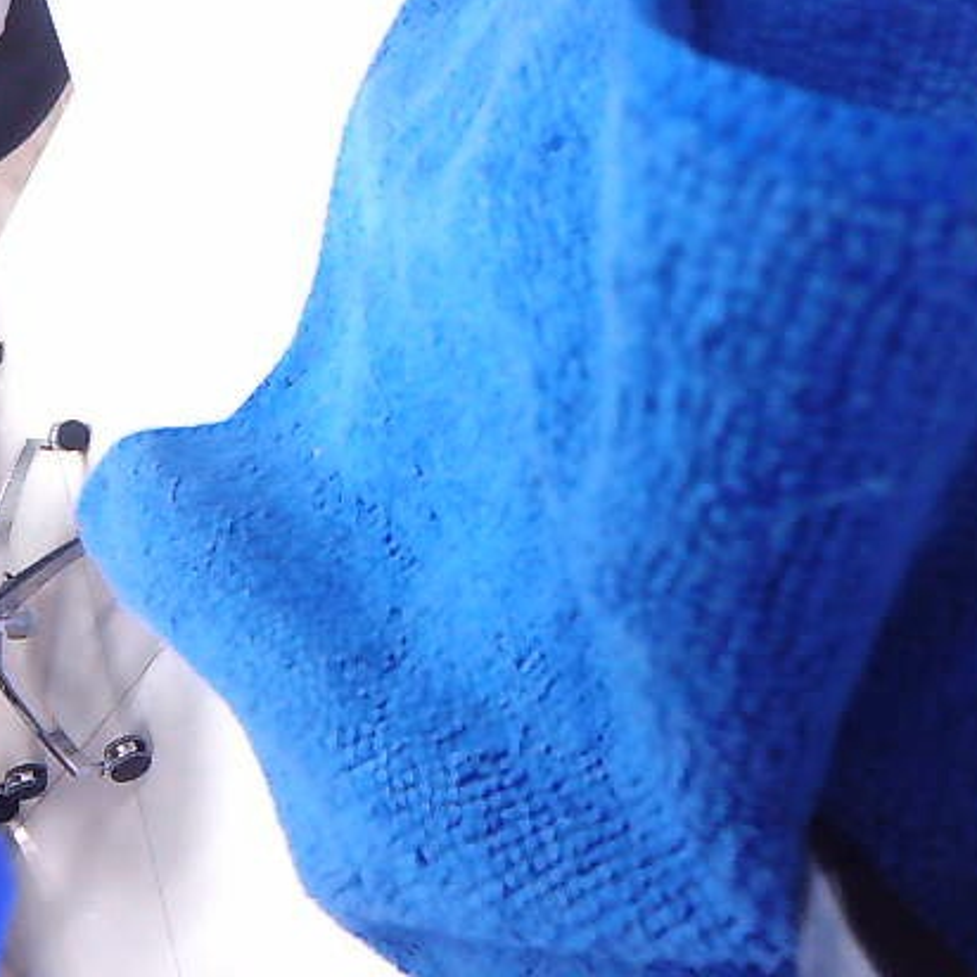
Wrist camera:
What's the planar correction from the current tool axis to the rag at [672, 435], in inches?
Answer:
Right 1.0 in, up 1.1 in.
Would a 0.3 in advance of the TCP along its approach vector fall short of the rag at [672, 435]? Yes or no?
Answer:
Yes.
